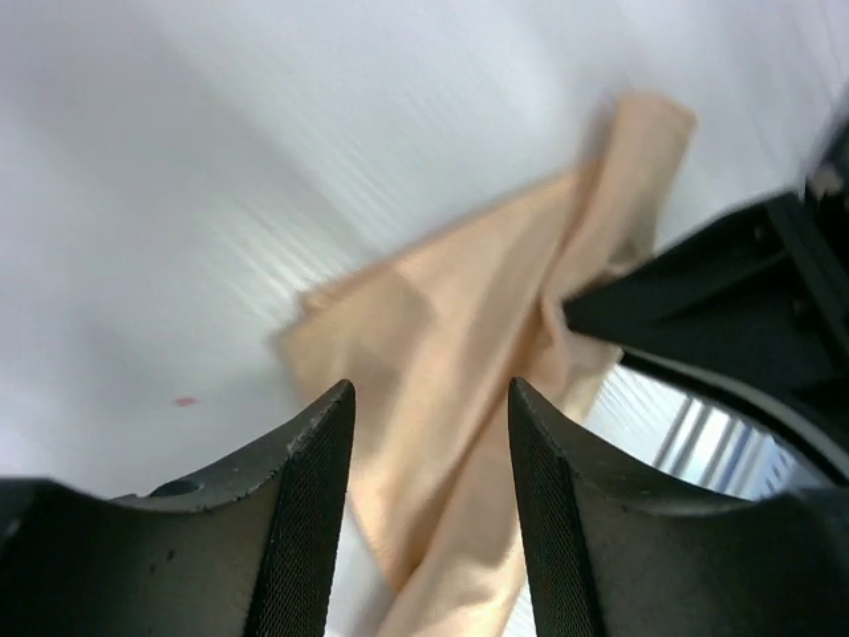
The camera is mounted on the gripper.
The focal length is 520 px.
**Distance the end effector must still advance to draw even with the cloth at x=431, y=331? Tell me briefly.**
Approximately 41mm.

